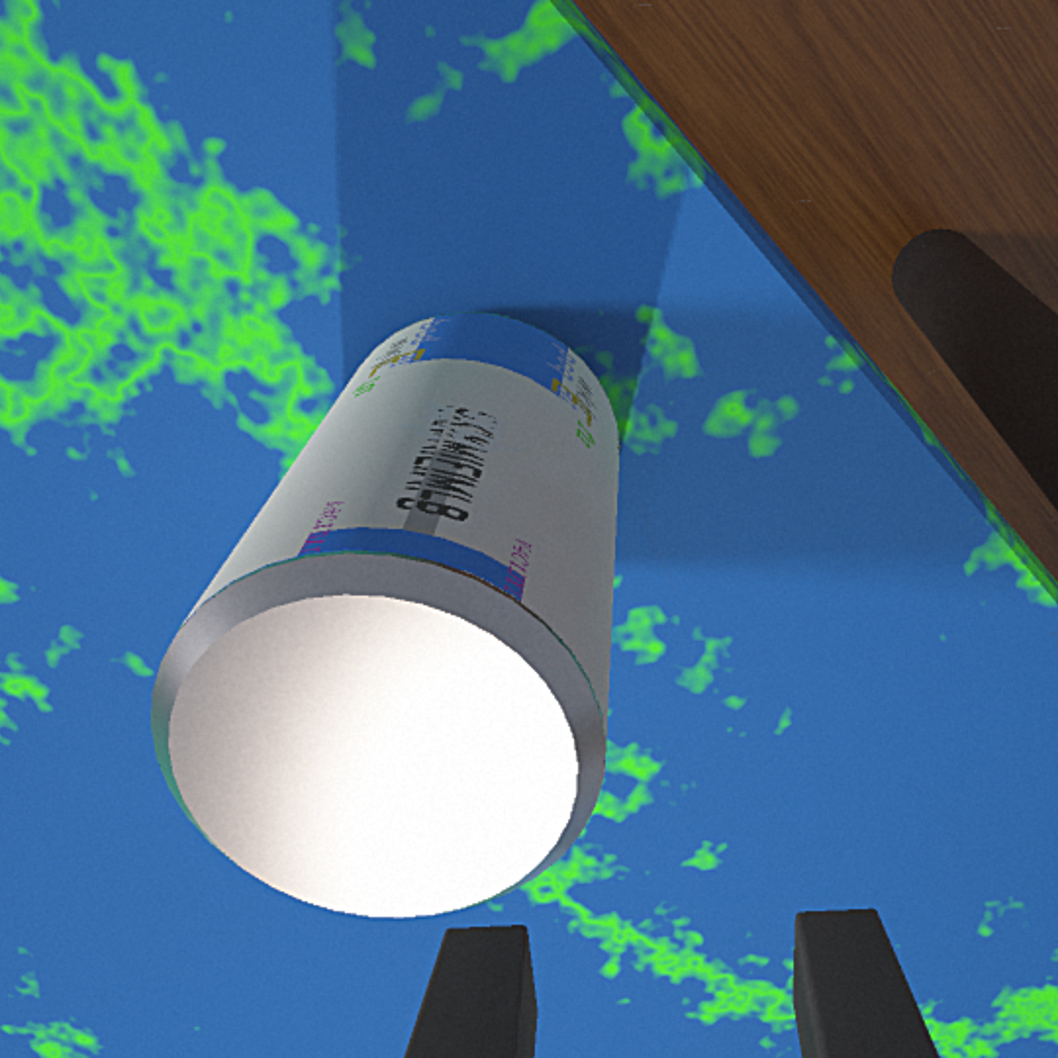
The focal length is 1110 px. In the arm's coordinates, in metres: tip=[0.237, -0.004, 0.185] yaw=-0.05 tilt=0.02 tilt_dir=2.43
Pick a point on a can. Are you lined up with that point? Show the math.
Can: at (412, 633)
Spot straight below the gripper: (650, 357)
Error right in the image: about -0.032 m
Error up in the image: about 0.002 m
Image right, in the arm's axes = (cos(yaw), sin(yaw)) = (cos(-0.05), sin(-0.05)) = (0.999, -0.050)
Image up, in the arm's axes = (-sin(yaw), cos(yaw)) = (0.050, 0.999)
Move = error right * image right + error up * image up = -0.032 * (0.999, -0.050) + 0.002 * (0.050, 0.999) = (-0.032, 0.004) m
New position = tip + move = (0.237, -0.004) + (-0.032, 0.004) = (0.205, 0.000) m
Length of the move = sqrt((-0.032)^2 + 0.004^2) = 0.032 m
Lined up (within 0.02 m)? 0.032 >= 0.02, so no
